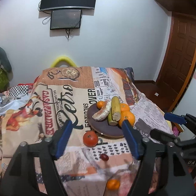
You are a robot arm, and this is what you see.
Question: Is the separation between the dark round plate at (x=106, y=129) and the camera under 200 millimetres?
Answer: no

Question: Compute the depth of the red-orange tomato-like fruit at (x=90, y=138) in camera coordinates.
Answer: 253 millimetres

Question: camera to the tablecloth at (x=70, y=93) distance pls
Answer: 447 millimetres

